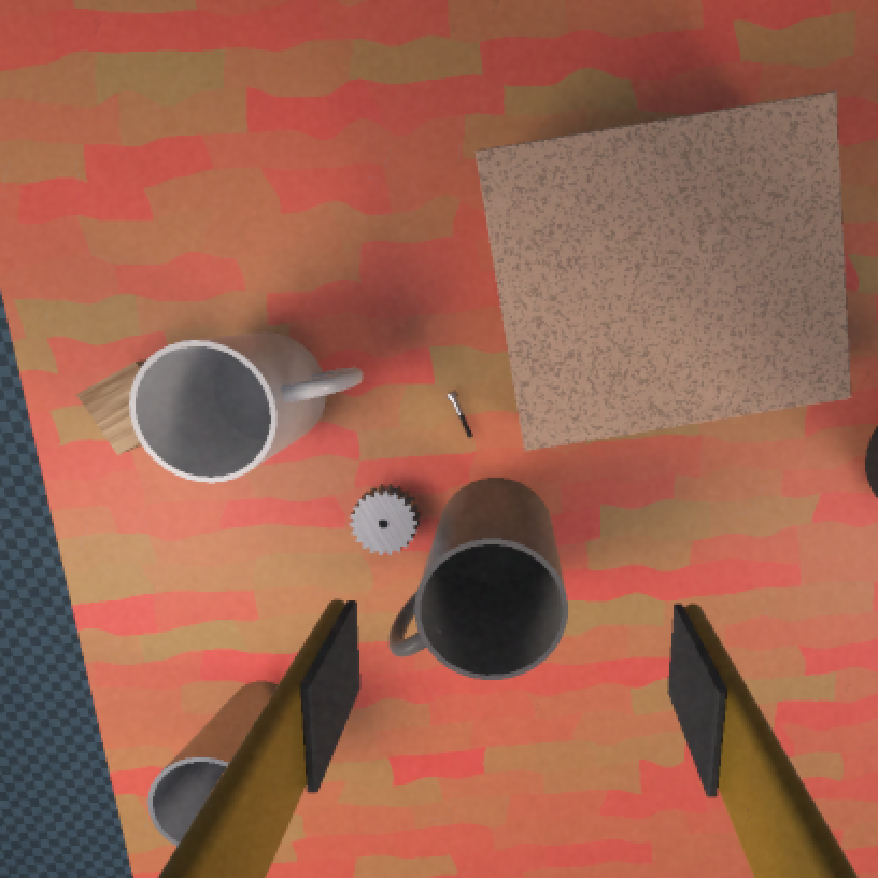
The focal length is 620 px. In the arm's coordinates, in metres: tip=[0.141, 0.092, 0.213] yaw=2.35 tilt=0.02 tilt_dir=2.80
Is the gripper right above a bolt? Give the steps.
Bolt: at (459, 412)
Going straight down, the gripper lands at: (509, 412)
Offset right in the image ≈ -0.034 m
Offset up in the image ≈ 0.001 m
Image right, in the arm's axes = (cos(yaw), sin(yaw)) = (cos(2.35), sin(2.35)) = (-0.703, 0.711)
Image up, in the arm's axes = (-sin(yaw), cos(yaw)) = (-0.711, -0.703)
Move = offset right × image right + offset up × image up = -0.034 × (-0.703, 0.711) + 0.001 × (-0.711, -0.703) = (0.023, -0.025) m
New position = tip + move = (0.141, 0.092) + (0.023, -0.025) = (0.164, 0.067) m
Distance to move = √(0.023² + (-0.025)²) = 0.034 m
Lined up (within 0.02 m)? 0.034 ≥ 0.02, so no
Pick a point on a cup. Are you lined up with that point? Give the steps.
Cup: at (199, 777)
Going straight down, the gripper lands at: (509, 412)
Offset right in the image ≈ -0.204 m
Offset up in the image ≈ -0.240 m
Image right, in the arm's axes = (cos(yaw), sin(yaw)) = (cos(2.35), sin(2.35)) = (-0.703, 0.711)
Image up, in the arm's axes = (-sin(yaw), cos(yaw)) = (-0.711, -0.703)
Move = offset right × image right + offset up × image up = -0.204 × (-0.703, 0.711) + (-0.240) × (-0.711, -0.703) = (0.314, 0.024) m
New position = tip + move = (0.141, 0.092) + (0.314, 0.024) = (0.455, 0.116) m
Distance to move = √(0.314² + 0.024²) = 0.315 m
Lined up (within 0.02 m)? 0.315 ≥ 0.02, so no
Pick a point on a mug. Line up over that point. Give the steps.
Mug: at (487, 586)
Going straight down, the gripper lands at: (509, 412)
Offset right in the image ≈ -0.013 m
Offset up in the image ≈ -0.123 m
Image right, in the arm's axes = (cos(yaw), sin(yaw)) = (cos(2.35), sin(2.35)) = (-0.703, 0.711)
Image up, in the arm's axes = (-sin(yaw), cos(yaw)) = (-0.711, -0.703)
Move = offset right × image right + offset up × image up = -0.013 × (-0.703, 0.711) + (-0.123) × (-0.711, -0.703) = (0.097, 0.077) m
New position = tip + move = (0.141, 0.092) + (0.097, 0.077) = (0.238, 0.169) m
Distance to move = √(0.097² + 0.077²) = 0.124 m
Already lined up (within 0.02 m)? 0.124 ≥ 0.02, so no
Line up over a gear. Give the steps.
Gear: at (386, 519)
Going straight down, the gripper lands at: (509, 412)
Offset right in the image ≈ -0.082 m
Offset up in the image ≈ -0.071 m
Image right, in the arm's axes = (cos(yaw), sin(yaw)) = (cos(2.35), sin(2.35)) = (-0.703, 0.711)
Image up, in the arm's axes = (-sin(yaw), cos(yaw)) = (-0.711, -0.703)
Move = offset right × image right + offset up × image up = -0.082 × (-0.703, 0.711) + (-0.071) × (-0.711, -0.703) = (0.108, -0.008) m
New position = tip + move = (0.141, 0.092) + (0.108, -0.008) = (0.249, 0.084) m
Distance to move = √(0.108² + (-0.008)²) = 0.108 m
Already lined up (within 0.02 m)? 0.108 ≥ 0.02, so no
